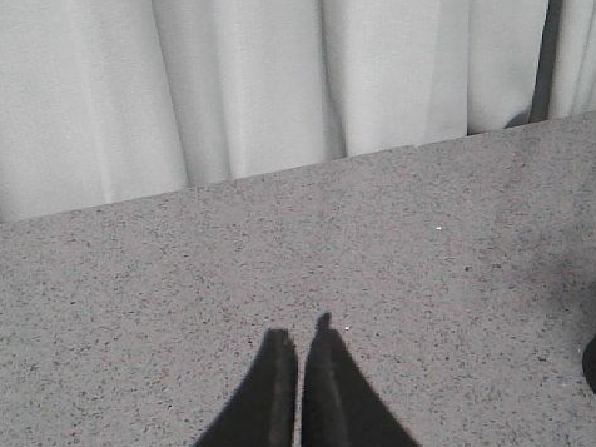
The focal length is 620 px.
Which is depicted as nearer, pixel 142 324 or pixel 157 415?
pixel 157 415

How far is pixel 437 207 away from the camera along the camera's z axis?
514mm

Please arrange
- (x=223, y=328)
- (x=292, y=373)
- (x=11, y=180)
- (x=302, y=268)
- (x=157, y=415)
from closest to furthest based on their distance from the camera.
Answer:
(x=292, y=373), (x=157, y=415), (x=223, y=328), (x=302, y=268), (x=11, y=180)

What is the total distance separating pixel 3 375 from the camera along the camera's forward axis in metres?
0.381

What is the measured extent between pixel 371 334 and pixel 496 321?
0.279 ft

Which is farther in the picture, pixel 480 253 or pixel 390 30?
pixel 390 30

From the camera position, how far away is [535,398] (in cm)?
36.5

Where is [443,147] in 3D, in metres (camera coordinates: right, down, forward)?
(0.140, -0.073, 0.589)

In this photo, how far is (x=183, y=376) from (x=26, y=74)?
0.256m

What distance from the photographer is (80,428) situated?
0.351 meters

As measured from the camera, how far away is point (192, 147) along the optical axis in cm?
54.5

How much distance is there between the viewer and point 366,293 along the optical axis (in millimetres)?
434

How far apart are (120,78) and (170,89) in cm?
6.2

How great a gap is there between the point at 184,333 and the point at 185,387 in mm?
42

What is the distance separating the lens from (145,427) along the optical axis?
13.86 inches

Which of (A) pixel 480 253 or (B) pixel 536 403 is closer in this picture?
(B) pixel 536 403

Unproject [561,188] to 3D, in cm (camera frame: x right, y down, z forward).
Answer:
(22.9, -3.1, 53.6)

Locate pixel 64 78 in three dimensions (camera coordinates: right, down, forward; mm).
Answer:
(-175, -109, 463)

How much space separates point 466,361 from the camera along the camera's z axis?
1.270 feet

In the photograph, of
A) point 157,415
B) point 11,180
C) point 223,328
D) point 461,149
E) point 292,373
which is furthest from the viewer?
point 461,149

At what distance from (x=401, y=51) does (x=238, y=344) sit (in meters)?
0.289

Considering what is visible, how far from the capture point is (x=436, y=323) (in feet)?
1.350

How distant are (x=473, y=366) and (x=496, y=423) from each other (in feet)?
0.132
